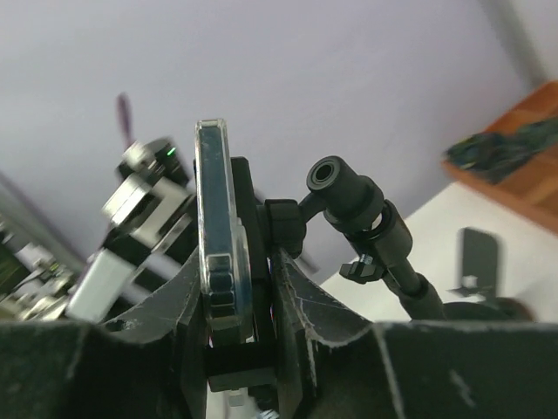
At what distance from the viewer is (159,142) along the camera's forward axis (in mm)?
405

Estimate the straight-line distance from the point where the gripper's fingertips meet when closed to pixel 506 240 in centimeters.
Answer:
63.9

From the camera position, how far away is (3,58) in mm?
670

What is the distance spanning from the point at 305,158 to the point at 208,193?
28.82 inches

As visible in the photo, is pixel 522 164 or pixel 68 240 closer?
pixel 522 164

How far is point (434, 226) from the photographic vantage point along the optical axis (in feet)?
2.595

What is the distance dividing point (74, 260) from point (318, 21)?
2.370 ft

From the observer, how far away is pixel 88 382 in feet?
0.120

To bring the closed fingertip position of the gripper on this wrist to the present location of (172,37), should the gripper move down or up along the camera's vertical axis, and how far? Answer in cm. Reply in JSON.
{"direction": "up", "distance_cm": 34.7}

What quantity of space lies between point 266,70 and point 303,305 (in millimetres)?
733

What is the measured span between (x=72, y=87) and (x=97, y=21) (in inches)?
5.28

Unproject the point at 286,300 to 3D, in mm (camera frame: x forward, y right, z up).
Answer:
(93, 2, -22)

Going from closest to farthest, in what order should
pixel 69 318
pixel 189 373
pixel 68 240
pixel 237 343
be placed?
pixel 189 373 < pixel 237 343 < pixel 69 318 < pixel 68 240

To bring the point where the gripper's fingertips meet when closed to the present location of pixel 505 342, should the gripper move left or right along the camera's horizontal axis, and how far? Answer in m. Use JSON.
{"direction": "right", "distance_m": 0.034}

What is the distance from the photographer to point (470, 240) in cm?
52.9

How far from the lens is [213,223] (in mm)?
111

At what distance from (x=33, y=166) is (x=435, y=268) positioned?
2.709ft

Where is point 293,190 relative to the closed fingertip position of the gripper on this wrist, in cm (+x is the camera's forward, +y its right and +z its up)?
(71.1, 4.5, 5.9)

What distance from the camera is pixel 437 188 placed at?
0.904m

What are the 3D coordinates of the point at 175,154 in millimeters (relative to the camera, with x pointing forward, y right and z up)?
(405, -113, 60)

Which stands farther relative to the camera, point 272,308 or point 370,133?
point 370,133

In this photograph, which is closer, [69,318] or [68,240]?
[69,318]

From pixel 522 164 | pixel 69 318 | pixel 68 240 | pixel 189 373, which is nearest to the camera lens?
pixel 189 373

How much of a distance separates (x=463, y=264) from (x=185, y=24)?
2.062 ft

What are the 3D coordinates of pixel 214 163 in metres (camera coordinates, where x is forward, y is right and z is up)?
(0.121, -0.021, 0.015)

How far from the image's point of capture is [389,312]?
704 millimetres

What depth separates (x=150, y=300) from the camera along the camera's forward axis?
88 mm
